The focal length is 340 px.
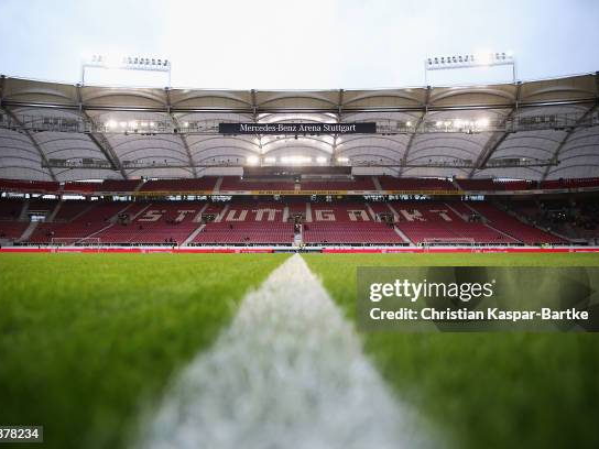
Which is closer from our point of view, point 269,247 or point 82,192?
point 269,247

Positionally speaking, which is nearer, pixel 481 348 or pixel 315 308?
pixel 481 348

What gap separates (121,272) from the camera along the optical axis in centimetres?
549

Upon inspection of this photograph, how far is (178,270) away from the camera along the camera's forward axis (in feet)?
19.2

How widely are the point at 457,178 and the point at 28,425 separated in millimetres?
49841

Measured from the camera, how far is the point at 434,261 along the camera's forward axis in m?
12.1

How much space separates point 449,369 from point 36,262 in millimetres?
10975

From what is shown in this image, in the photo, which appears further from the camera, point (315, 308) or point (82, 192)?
point (82, 192)

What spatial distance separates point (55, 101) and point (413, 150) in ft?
118

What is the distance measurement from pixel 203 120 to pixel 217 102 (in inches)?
105

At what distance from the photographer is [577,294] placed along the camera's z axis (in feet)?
7.30

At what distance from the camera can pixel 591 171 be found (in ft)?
125

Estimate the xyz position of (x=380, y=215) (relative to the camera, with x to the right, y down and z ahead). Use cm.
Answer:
(988, -115, 4138)

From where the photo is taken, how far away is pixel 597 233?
1433 inches

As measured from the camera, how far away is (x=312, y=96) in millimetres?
30387

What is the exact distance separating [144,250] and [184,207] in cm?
1653

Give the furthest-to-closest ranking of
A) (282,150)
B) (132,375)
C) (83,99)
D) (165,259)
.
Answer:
(282,150) > (83,99) > (165,259) > (132,375)

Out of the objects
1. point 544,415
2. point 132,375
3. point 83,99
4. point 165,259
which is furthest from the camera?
point 83,99

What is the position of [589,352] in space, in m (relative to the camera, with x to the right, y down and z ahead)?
(1.11, 0.49, 1.30)

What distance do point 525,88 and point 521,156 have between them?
11609mm

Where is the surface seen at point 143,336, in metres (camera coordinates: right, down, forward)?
(-0.68, 0.49, 1.46)

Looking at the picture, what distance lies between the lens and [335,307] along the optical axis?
245cm

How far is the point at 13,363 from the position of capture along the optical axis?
107 centimetres
